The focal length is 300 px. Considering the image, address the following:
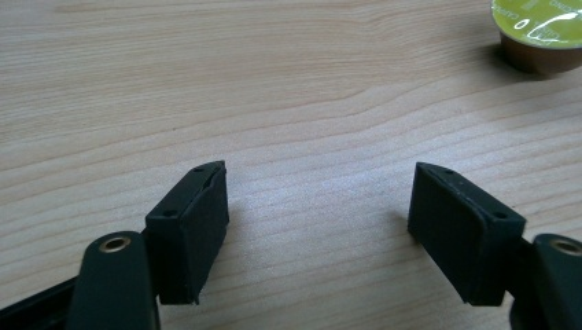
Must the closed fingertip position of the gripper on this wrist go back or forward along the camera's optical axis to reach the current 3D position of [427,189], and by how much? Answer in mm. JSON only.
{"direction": "back", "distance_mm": 34}

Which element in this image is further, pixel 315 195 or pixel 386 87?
pixel 386 87

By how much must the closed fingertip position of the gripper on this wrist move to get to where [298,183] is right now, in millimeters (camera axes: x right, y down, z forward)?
(-7, 0, 3)

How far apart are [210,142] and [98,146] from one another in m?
0.047

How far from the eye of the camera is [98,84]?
14.1 cm

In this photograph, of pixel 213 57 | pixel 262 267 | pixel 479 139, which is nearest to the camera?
pixel 262 267

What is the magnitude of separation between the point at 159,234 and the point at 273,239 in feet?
0.156

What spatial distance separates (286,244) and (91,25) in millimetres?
161

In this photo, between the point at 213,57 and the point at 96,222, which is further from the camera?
the point at 213,57

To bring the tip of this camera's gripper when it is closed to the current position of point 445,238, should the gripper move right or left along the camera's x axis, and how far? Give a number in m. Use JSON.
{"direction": "right", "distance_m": 0.028}

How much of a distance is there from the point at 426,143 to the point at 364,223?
0.151ft

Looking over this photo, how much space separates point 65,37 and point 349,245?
0.178 meters

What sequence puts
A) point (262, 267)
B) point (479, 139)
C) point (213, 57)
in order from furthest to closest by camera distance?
point (213, 57)
point (479, 139)
point (262, 267)

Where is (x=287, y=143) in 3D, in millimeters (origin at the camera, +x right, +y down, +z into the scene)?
(-1, -9, 125)

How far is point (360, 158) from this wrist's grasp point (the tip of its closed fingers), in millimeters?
23

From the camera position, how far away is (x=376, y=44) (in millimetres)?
156

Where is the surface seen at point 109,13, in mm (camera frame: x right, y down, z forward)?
(-104, -87, 168)

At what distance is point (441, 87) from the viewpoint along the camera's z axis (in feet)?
0.463

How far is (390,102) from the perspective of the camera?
13.7cm

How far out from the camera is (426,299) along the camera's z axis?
0.096 meters

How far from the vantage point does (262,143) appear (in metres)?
0.125

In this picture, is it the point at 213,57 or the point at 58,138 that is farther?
the point at 213,57

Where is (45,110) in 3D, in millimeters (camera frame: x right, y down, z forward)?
(-111, -25, 133)

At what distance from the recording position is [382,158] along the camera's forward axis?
0.122 metres

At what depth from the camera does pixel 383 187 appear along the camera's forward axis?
11.5 cm

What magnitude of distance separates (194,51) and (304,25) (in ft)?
0.199

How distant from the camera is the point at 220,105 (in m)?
0.135
